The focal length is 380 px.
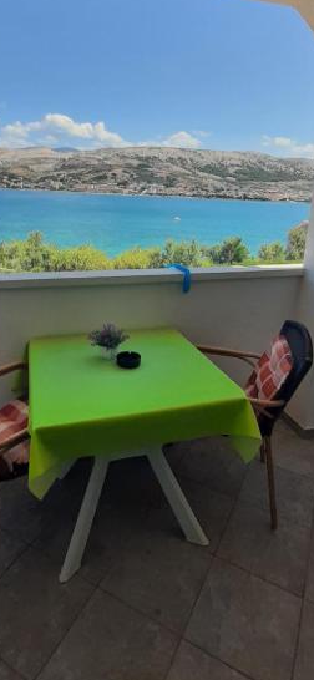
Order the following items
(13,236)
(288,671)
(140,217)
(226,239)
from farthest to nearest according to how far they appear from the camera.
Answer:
(140,217), (13,236), (226,239), (288,671)

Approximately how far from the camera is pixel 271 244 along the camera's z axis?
24.3ft

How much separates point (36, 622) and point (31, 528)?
38 centimetres

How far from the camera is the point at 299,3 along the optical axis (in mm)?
1791

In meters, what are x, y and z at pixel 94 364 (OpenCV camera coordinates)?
(-0.28, 0.09, 1.69)

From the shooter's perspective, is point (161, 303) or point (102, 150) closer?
point (161, 303)

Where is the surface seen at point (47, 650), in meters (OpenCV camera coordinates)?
(-0.34, 0.94, 1.31)

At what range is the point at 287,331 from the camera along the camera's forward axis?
1.84m

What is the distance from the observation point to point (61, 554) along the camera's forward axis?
1620 mm

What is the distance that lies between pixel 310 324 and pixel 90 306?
1348 millimetres

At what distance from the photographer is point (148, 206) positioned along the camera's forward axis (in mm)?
11833

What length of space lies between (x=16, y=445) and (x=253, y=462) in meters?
1.30

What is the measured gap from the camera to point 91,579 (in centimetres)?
154

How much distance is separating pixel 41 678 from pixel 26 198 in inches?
425

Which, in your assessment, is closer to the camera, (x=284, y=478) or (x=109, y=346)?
(x=109, y=346)

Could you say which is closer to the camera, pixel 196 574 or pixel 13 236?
pixel 196 574

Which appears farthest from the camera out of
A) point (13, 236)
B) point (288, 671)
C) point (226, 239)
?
point (13, 236)

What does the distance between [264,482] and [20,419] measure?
1.25 m

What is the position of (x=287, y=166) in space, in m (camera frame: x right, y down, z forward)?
(2.17, -2.92, 6.15)

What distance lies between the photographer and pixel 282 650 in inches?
53.9

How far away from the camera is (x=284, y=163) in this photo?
6.48 metres

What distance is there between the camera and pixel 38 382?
1.51 meters

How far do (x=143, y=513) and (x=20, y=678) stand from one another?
71cm
